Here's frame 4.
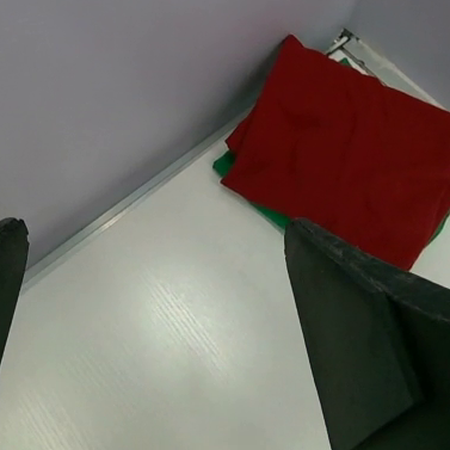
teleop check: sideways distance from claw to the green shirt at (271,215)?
right by 11.6 cm
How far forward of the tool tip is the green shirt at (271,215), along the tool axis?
approx. 21.2 cm
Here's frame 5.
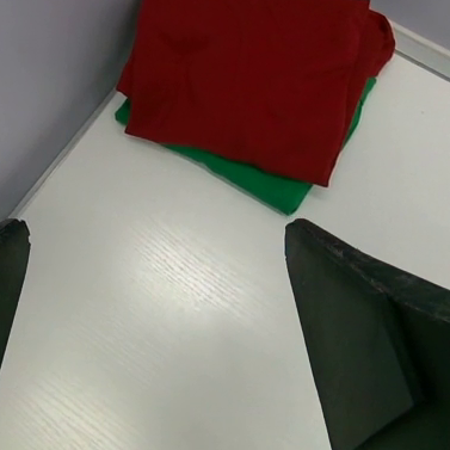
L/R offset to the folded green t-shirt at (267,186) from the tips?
right by 10.2 cm
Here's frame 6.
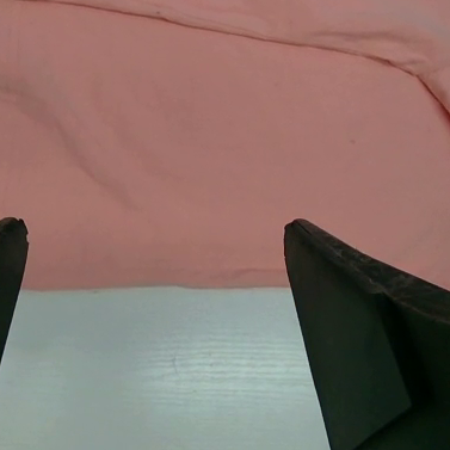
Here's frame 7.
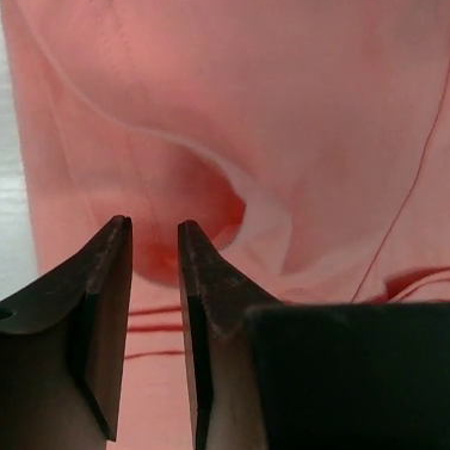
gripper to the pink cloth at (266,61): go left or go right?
right
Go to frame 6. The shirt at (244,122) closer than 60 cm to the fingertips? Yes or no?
yes
